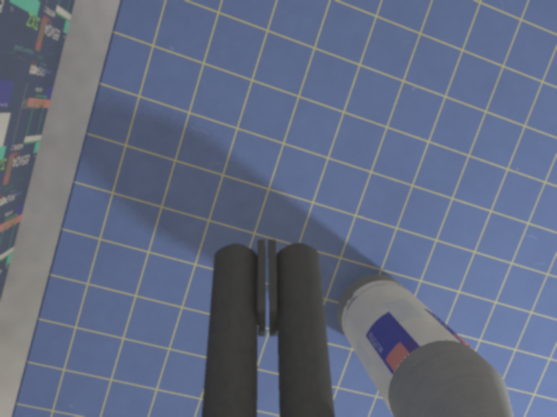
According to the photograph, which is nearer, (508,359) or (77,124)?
(508,359)

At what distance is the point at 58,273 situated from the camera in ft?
1.153

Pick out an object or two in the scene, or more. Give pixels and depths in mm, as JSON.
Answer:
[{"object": "bottle", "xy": [417, 354], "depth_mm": 266}]

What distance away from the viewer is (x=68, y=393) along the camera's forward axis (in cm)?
37.0

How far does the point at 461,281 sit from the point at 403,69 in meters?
0.183

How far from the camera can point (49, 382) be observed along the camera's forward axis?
367 millimetres

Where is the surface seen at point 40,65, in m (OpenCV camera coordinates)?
(-0.455, -0.273, 0.900)

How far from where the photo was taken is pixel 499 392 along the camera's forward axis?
0.795ft

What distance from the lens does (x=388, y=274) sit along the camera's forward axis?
387 millimetres

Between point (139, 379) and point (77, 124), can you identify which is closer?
point (139, 379)

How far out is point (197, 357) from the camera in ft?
1.243

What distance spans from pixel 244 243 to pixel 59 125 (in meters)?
0.820

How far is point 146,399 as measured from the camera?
0.380 meters

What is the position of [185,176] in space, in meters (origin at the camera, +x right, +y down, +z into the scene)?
(-0.069, -0.024, 0.350)

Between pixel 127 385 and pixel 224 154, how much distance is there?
200mm

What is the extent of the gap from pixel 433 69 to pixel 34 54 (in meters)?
0.771

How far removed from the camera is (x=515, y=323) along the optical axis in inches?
16.25

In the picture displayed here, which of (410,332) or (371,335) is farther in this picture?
(371,335)
